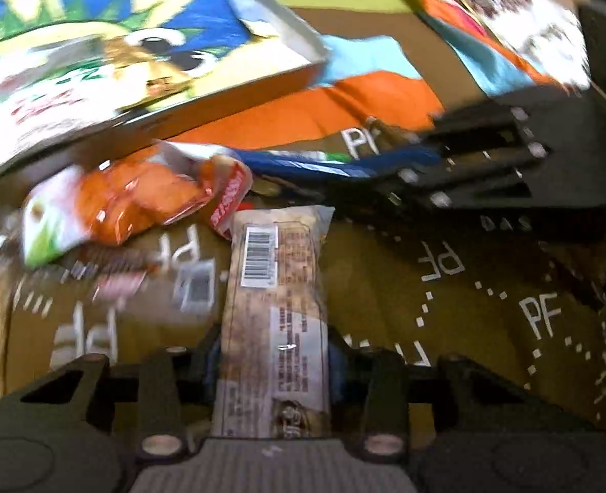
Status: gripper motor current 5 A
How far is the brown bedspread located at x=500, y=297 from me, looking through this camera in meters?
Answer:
0.20 m
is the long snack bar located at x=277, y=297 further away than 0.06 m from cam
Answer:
yes
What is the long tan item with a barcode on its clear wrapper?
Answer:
It looks like a packaged snack bar.
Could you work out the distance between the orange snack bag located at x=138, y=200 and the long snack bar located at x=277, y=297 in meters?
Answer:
0.09 m
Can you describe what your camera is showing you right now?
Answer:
I see several packaged snacks lying on a brown fabric printed with white letters and dots, with a wrapped bar close to my black gripper. A shallow box with a colourful sunny design and more wrappers in it is at the upper left. Another black mechanical part reaches in from the right.
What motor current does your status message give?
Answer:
The gripper motor current is 5 A.
